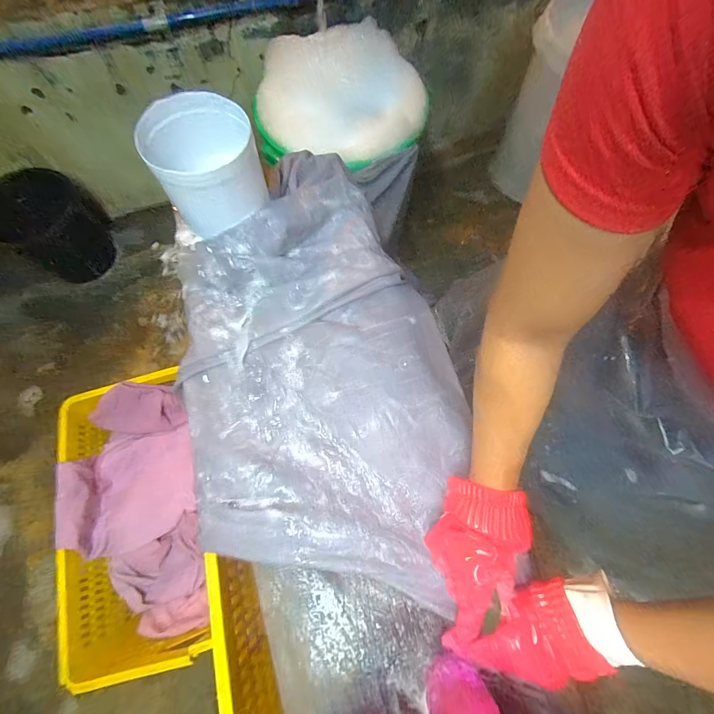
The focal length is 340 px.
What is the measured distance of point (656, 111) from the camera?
153 millimetres

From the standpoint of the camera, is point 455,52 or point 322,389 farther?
point 455,52

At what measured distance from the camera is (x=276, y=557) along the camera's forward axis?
431mm

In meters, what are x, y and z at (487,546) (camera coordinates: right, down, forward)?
(0.147, 0.212, 0.382)

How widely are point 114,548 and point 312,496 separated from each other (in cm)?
64.6

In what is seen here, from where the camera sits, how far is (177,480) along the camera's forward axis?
0.843 metres

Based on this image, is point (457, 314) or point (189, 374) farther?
point (457, 314)

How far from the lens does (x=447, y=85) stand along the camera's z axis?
130.7 cm

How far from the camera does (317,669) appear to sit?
40.4 centimetres

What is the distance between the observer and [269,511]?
44.4 cm

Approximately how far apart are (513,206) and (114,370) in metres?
1.607

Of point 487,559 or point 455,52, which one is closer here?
point 487,559

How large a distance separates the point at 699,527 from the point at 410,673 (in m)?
0.363

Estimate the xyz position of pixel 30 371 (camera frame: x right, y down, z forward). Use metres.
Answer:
(-1.118, 0.051, 1.168)

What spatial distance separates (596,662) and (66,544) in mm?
948

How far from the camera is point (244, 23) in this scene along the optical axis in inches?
37.02

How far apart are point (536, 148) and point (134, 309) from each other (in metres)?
1.589

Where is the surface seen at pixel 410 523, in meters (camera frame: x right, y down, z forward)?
(0.071, 0.223, 0.456)

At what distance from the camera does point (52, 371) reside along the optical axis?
3.912ft

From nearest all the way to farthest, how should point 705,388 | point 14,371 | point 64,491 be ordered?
point 705,388 < point 64,491 < point 14,371

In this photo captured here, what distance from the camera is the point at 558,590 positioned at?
0.384 metres

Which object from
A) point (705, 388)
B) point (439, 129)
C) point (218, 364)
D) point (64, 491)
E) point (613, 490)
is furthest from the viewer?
point (439, 129)

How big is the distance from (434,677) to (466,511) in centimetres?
18.8
